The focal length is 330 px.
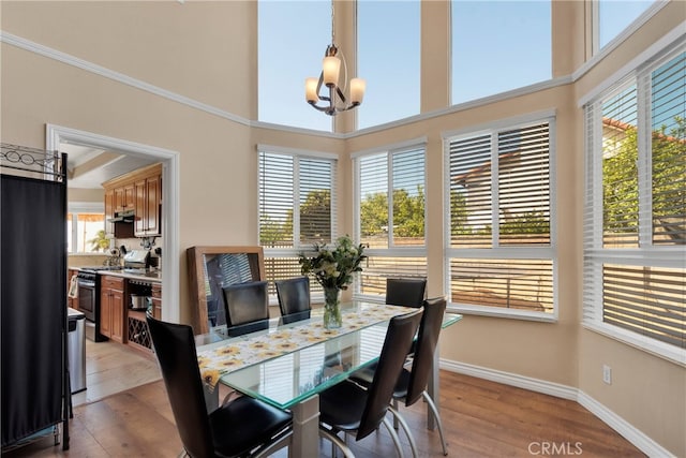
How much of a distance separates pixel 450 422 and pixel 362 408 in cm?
111

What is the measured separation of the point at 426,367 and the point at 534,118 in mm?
2568

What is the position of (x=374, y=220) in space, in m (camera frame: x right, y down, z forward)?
(0.41, -0.11, 4.38)

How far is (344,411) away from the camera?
1827 millimetres

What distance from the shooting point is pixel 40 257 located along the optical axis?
2.13 meters

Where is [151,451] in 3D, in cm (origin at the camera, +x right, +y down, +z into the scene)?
(-128, 149, 224)

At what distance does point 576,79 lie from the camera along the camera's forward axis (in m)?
2.95

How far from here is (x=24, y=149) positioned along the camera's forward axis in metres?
2.24

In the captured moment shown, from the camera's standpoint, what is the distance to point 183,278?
134 inches

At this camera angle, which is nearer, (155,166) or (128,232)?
(155,166)

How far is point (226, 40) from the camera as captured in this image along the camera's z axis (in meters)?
3.84

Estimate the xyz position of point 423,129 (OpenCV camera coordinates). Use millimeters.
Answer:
(937, -1154, 3871)

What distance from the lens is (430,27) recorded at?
3.89m

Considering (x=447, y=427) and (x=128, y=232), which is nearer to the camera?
(x=447, y=427)

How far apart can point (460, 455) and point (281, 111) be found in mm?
4070

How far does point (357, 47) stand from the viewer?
4.65 m

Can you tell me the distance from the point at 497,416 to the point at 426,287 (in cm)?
125

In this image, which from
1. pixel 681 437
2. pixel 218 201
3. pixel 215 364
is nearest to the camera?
pixel 215 364

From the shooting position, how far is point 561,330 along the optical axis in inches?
118

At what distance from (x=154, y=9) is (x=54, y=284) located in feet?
8.83

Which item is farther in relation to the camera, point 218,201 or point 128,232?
point 128,232

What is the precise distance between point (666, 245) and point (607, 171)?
0.77 meters

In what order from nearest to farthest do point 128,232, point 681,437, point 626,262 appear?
point 681,437 → point 626,262 → point 128,232
